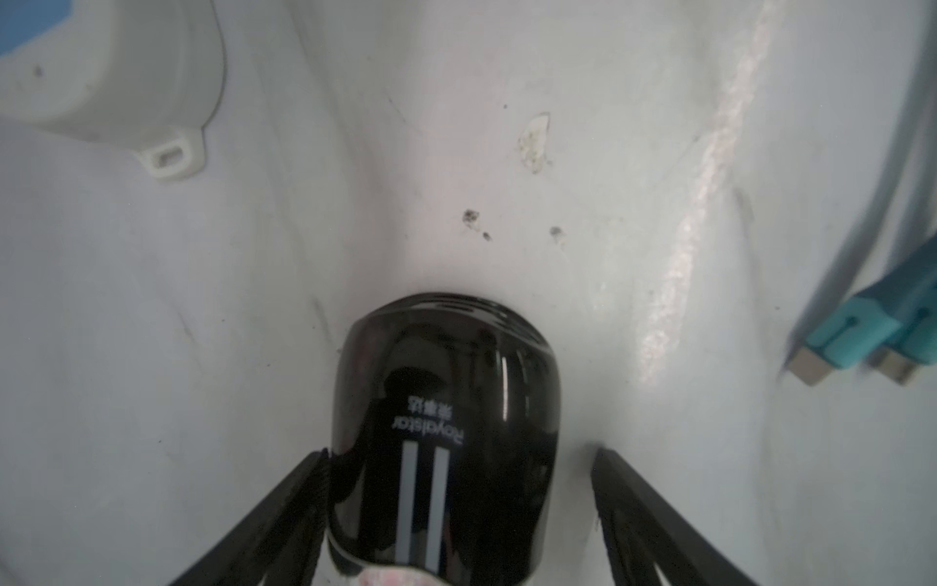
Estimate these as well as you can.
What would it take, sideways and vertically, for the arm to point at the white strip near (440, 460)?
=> Left by 0.5 cm; up by 2.4 cm.
